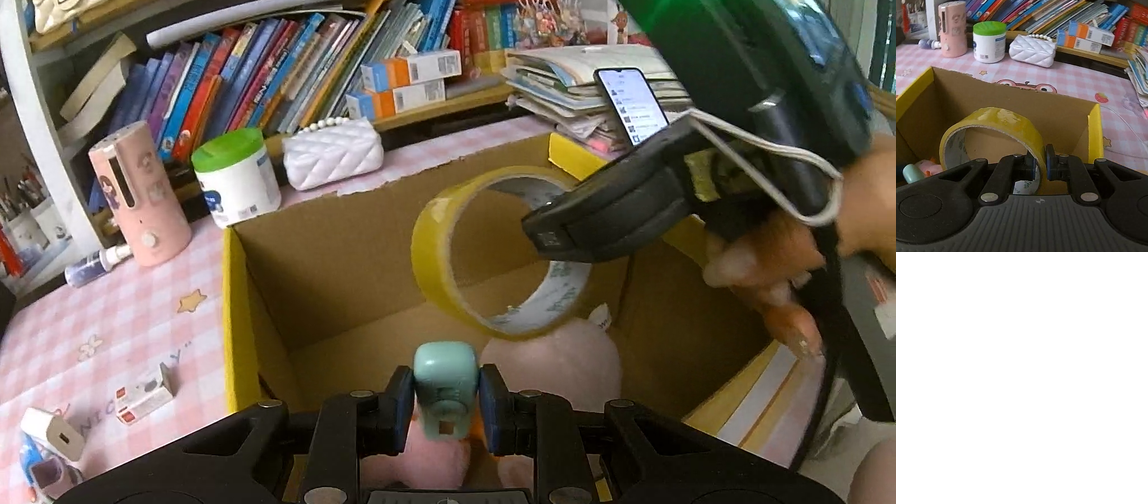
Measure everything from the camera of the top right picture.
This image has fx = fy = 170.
Who's farther from the camera here, the tub seen at (988, 42) or the cardboard box seen at (1009, 102)? Tell me briefly.
The tub, by depth.
The length of the small purse seen at (1032, 51) is what? Tell me briefly.
Roughly 12.3 cm at its longest.
Report the depth value at the tabletop seen at (1113, 102). Answer in a sentence.
The camera is 40.4 cm from the tabletop seen at (1113, 102).
